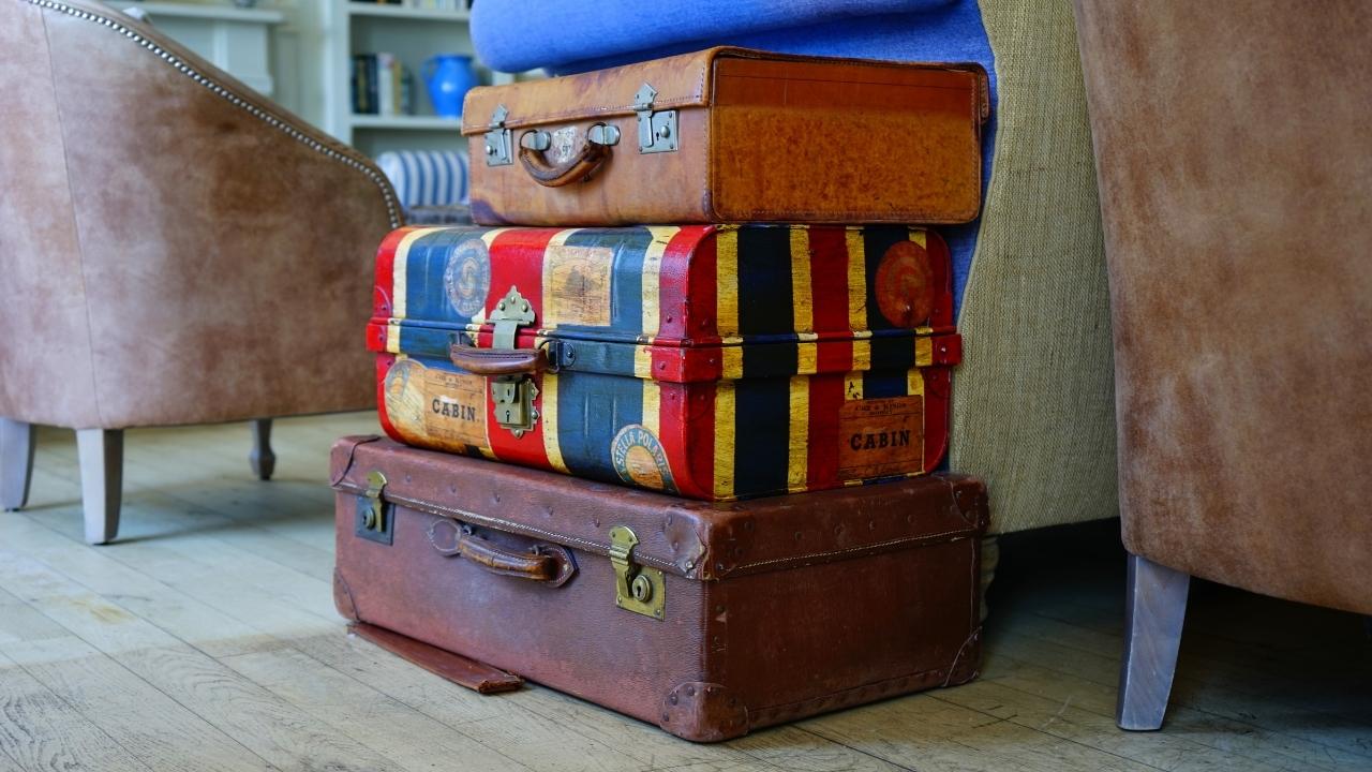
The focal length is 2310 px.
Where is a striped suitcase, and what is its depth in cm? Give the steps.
Pixel: (672, 353)
Opposite edges: (368, 337), (956, 361)
Size in the image = sqrt((956 - 368)**2 + (361 - 337)**2) = 588 px
True size ~ 53.9 cm
Distance from the camera = focal length * true size / size in the image = 2310 * 53.9 / 588 = 211.8 cm
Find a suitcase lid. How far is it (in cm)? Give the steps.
Pixel: (671, 518)
Opposite edges: (331, 479), (979, 535)
Size in the image = sqrt((979 - 331)**2 + (535 - 479)**2) = 650 px
True size ~ 59.2 cm
Distance from the camera = focal length * true size / size in the image = 2310 * 59.2 / 650 = 210.4 cm
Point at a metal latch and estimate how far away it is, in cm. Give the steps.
Pixel: (512, 385)
Opposite edges: (510, 287), (516, 435)
Size in the image = sqrt((516 - 510)**2 + (435 - 287)**2) = 148 px
True size ~ 14.1 cm
Distance from the camera = focal length * true size / size in the image = 2310 * 14.1 / 148 = 220.1 cm
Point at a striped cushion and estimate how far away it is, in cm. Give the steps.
Pixel: (426, 176)
Opposite edges: (377, 165), (465, 184)
Size in the image = sqrt((465 - 377)**2 + (184 - 165)**2) = 90 px
True size ~ 19.0 cm
Distance from the camera = focal length * true size / size in the image = 2310 * 19.0 / 90 = 487.7 cm
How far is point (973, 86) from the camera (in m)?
2.159
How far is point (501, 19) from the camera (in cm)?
257.3
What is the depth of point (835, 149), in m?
2.078
